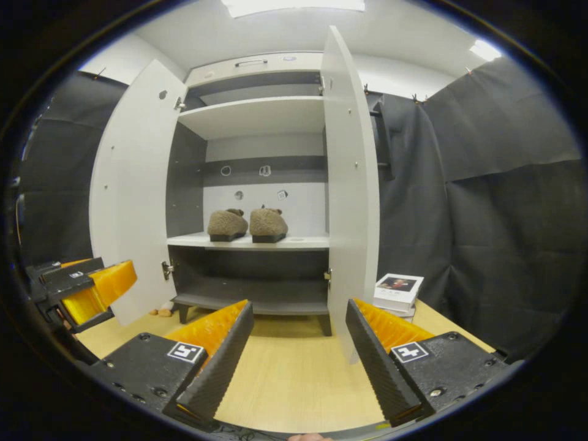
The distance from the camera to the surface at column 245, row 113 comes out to 54.8cm.
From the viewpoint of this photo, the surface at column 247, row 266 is 70.3cm away.
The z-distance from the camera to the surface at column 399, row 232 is 101.7cm.
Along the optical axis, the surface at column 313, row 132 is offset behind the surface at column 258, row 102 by 22.3cm.
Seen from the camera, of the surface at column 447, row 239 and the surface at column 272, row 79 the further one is the surface at column 447, row 239.
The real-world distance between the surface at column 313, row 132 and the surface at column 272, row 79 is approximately 30.2cm.
